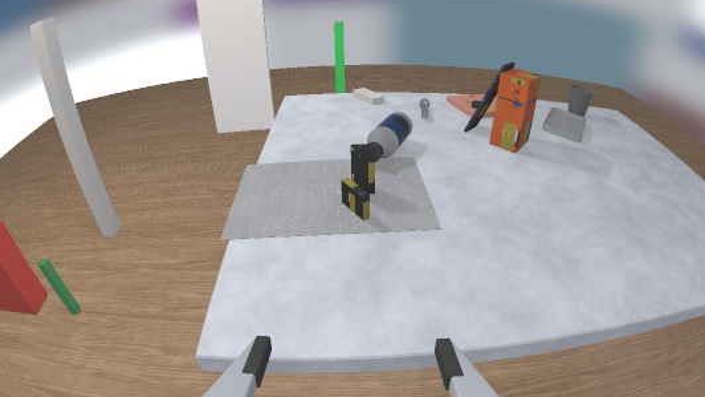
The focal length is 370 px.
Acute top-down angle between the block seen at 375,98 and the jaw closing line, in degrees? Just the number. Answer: 56
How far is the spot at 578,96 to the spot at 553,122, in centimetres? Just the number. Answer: 13.0
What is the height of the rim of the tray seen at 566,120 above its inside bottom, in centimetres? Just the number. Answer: 1.1
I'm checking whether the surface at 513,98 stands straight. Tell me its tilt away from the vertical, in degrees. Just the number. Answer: 0
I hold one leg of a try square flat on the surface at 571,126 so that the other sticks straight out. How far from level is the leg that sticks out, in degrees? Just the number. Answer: 88
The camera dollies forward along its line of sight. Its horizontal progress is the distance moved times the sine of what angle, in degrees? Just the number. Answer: 56
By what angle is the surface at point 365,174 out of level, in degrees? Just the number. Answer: 90
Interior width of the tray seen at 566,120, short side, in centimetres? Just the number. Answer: 9.0
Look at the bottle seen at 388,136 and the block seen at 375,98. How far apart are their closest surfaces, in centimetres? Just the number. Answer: 17.6
